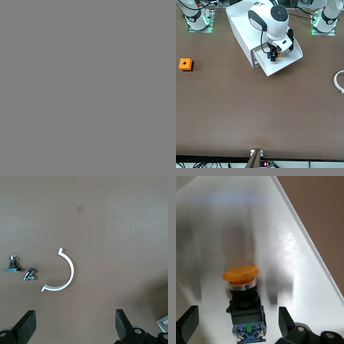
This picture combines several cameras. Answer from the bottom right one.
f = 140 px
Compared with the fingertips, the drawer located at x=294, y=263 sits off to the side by 6.4 cm right.
